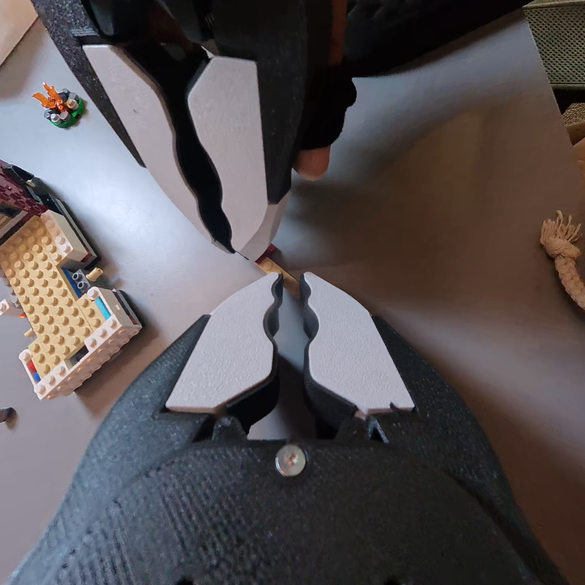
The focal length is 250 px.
Input: How far is it from the black fingerless glove located at (319, 126) over to the small thin plastic brick strip located at (276, 265)? Tell me briefly.
Output: 8.0 cm
Input: What's the distance from my viewpoint to the black fingerless glove located at (319, 126)? Tell me briefly.
Output: I'd estimate 8.0 cm.
Input: Estimate how far from the lens the point at (228, 521) is. Tell me briefly.
Output: Maybe 4.2 cm.
Input: depth of the point at (484, 320)
Tell me briefly.
Output: 12.7 cm or so.
Input: the depth at the small thin plastic brick strip located at (276, 265)? Tell me briefly.
Output: It's 14.9 cm away.
Input: Is the grey tabletop located at (411, 221) less than 8 cm out from the lens? Answer yes or no.
Output: No
Input: What's the depth of the point at (561, 469) in this frame? Tell me briefly.
Output: Looks like 11.0 cm.
